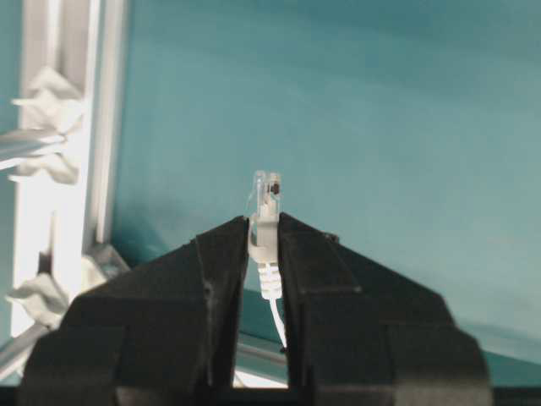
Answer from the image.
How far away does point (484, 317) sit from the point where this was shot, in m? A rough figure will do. 0.23 m
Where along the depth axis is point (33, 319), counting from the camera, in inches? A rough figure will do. 9 in
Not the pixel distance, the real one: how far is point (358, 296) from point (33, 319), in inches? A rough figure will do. 8 in
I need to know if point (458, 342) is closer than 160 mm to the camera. yes
